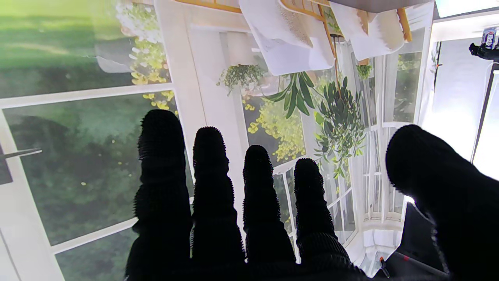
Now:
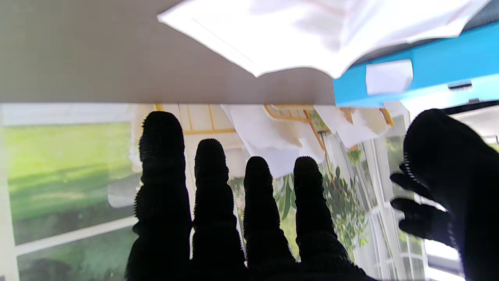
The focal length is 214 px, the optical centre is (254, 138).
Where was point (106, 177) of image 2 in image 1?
[91, 35]
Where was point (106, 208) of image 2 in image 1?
[97, 72]
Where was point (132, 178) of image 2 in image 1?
[122, 43]
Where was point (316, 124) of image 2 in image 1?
[330, 25]
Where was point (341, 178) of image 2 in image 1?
[348, 89]
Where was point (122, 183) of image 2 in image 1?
[111, 47]
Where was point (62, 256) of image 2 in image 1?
[55, 116]
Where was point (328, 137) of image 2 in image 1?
[340, 44]
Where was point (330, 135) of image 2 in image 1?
[342, 42]
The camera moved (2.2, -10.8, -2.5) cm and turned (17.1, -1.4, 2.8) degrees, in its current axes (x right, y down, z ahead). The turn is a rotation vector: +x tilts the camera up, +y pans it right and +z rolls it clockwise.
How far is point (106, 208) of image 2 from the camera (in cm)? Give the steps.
Same point in image 1: (97, 72)
Lens distortion: small
Without the rotation = (97, 72) rotated by (-17.1, 1.4, -2.8) degrees = (109, 145)
Disparity in y = 145 - 208 = -63 px
Pixels from centre = 145 - 138 = 7 px
Depth = (focal length · move down - pixels from centre · move ahead) / disparity = (214 · (-10.8) - 7 · (-2.5)) / (-63) = (-2311.2 - (-17.5)) / (-63) = -2293.7 / (-63) = 36.4 cm
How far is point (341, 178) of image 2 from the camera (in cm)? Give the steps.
Same point in image 1: (348, 89)
Lens distortion: small
Without the rotation = (348, 89) rotated by (-17.1, 1.4, -2.8) degrees = (351, 149)
Disparity in y = 149 - 178 = -29 px
Pixels from centre = 149 - 138 = 11 px
Depth = (focal length · move down - pixels from centre · move ahead) / disparity = (214 · (-10.8) - 11 · (-2.5)) / (-29) = (-2311.2 - (-27.5)) / (-29) = -2283.7 / (-29) = 78.7 cm
